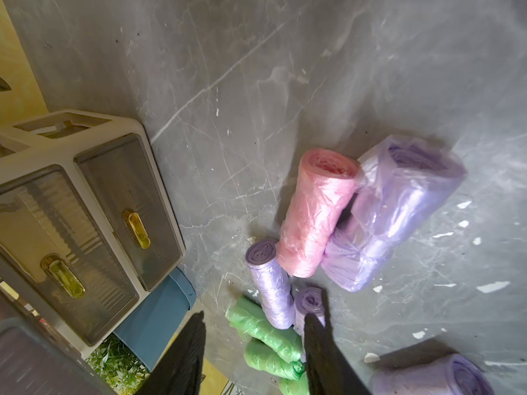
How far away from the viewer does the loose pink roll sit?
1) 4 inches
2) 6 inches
2
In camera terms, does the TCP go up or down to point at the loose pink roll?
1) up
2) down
1
